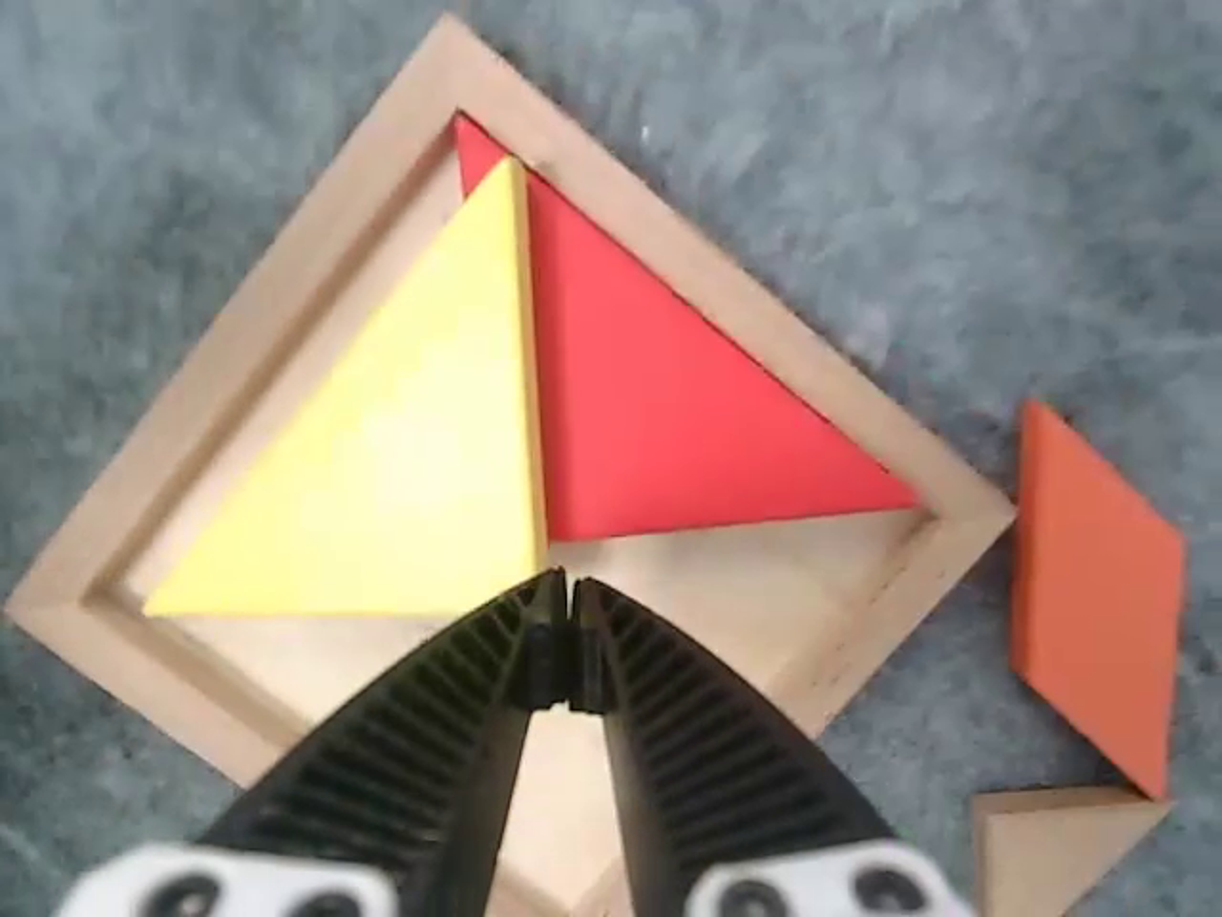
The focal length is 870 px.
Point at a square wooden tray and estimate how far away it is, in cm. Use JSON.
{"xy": [804, 602], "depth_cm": 15.7}
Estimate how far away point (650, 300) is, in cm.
14.3
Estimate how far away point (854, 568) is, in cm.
15.5
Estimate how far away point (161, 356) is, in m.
0.15
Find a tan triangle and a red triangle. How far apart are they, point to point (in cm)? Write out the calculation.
Tan triangle: pixel (1045, 841), depth ≈ 16.1 cm
Red triangle: pixel (673, 430), depth ≈ 14.6 cm
Offset in the image plane ≈ 10.3 cm
Depth offset = 16.1 − 14.6 = 1.5 cm
Total distance = √(offset in the image plane² + depth offset²) = √(10.3² + 1.5²) = 10.4 cm
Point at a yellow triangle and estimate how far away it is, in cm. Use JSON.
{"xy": [392, 501], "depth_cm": 14.3}
